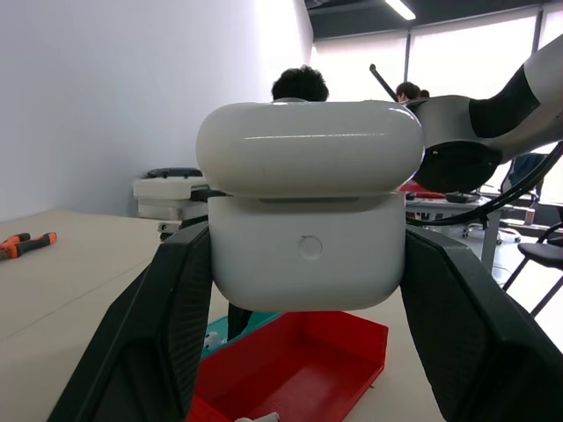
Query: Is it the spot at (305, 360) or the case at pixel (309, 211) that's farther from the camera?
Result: The spot at (305, 360).
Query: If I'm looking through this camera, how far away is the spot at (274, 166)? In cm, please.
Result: 7.4 centimeters.
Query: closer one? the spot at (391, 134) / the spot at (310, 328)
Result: The spot at (391, 134).
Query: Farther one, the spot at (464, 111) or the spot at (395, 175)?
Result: The spot at (464, 111).
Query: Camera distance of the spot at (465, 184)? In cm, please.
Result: 29.9 centimeters.
